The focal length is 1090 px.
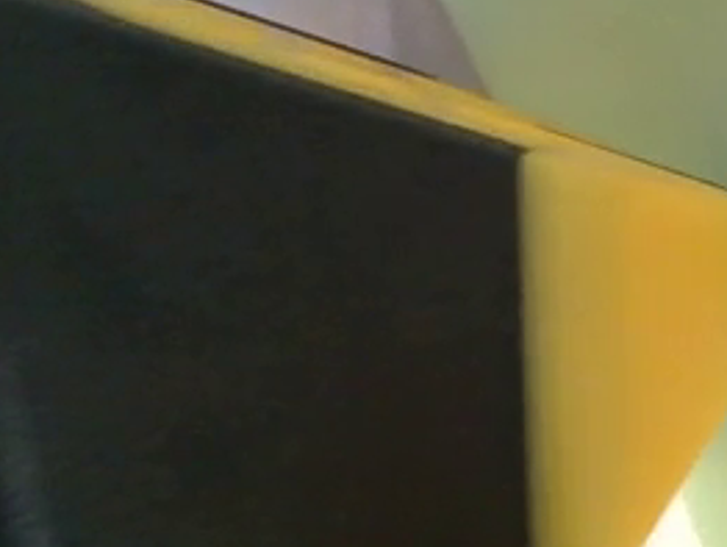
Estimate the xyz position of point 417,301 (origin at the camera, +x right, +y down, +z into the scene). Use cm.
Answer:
(0.3, 0.2, 6.3)

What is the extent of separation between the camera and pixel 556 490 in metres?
0.068

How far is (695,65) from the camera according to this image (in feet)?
0.322

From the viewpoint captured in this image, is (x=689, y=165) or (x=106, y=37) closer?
(x=106, y=37)

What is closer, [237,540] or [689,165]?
[237,540]

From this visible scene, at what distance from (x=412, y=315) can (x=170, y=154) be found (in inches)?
0.63

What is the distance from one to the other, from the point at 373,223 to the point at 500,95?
0.194 ft

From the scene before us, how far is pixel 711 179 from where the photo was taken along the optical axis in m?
0.100

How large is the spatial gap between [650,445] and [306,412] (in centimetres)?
2.5

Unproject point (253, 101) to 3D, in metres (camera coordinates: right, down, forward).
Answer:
(-0.006, -0.009, 0.060)

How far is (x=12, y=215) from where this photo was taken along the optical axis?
0.059 m

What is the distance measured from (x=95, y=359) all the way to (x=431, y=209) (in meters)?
0.020

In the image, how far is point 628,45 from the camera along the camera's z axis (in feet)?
0.338

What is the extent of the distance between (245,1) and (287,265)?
92 millimetres

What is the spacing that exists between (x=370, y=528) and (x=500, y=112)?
40mm

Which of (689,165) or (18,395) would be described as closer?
(18,395)

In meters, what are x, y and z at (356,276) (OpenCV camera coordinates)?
(0.000, 0.000, 0.063)

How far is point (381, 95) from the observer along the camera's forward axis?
0.212 ft

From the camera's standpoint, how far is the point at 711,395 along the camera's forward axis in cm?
8.3

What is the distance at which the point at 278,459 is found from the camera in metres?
0.064

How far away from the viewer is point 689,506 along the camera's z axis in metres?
0.111
